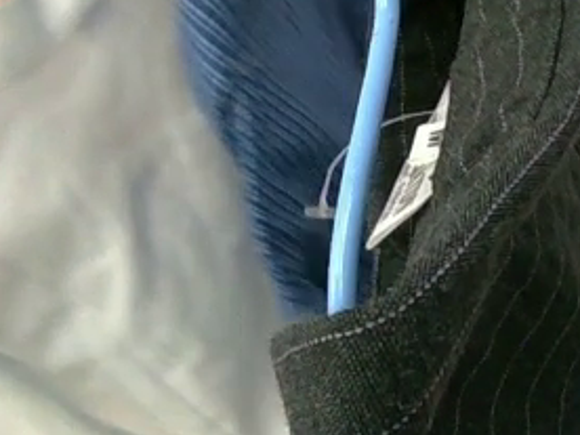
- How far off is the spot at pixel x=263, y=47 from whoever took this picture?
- ~44.8 centimetres
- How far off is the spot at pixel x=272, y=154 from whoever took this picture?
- ~45.2 centimetres
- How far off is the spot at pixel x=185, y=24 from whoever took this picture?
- ~42.4 centimetres
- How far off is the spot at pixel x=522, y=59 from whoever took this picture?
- ~10.9 centimetres
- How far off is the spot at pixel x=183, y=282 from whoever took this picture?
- ~59.1 centimetres
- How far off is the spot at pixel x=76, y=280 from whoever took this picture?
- ~55.5 centimetres
